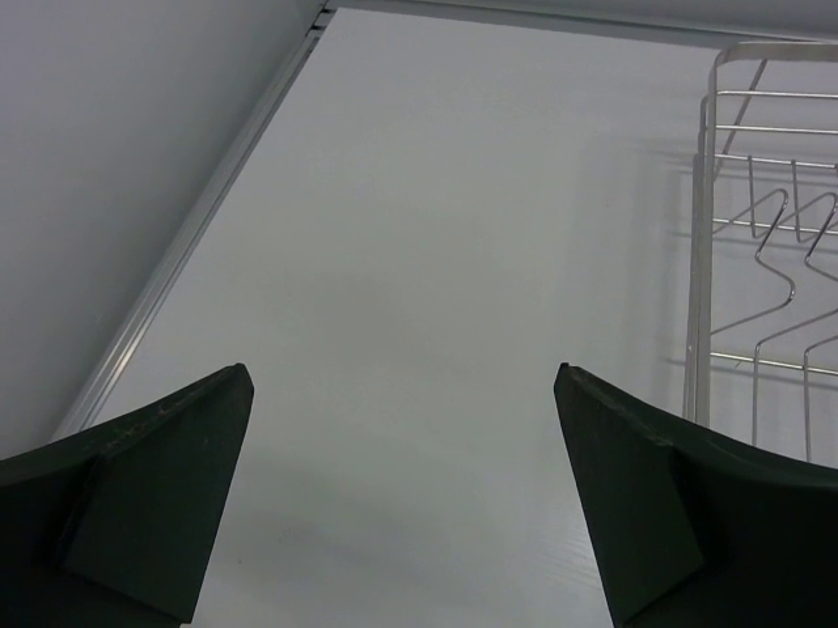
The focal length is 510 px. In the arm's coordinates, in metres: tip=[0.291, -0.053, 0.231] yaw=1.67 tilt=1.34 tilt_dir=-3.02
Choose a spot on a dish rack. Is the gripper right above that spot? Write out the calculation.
Dish rack: at (783, 352)
Where the gripper would land: (446, 491)
Gap right in the picture ≈ 0.241 m
Gap up in the picture ≈ 0.085 m
Picture right, in the arm's axes = (cos(yaw), sin(yaw)) = (cos(1.67), sin(1.67)) = (-0.099, 0.995)
Picture up, in the arm's axes = (-sin(yaw), cos(yaw)) = (-0.995, -0.099)
Move = gap right × picture right + gap up × picture up = 0.241 × (-0.099, 0.995) + 0.085 × (-0.995, -0.099) = (-0.108, 0.231) m
Target = tip + move = (0.291, -0.053) + (-0.108, 0.231) = (0.183, 0.178) m
Distance to move = √((-0.108)² + 0.231²) = 0.255 m
Lined up (within 0.02 m)? 0.255 ≥ 0.02, so no
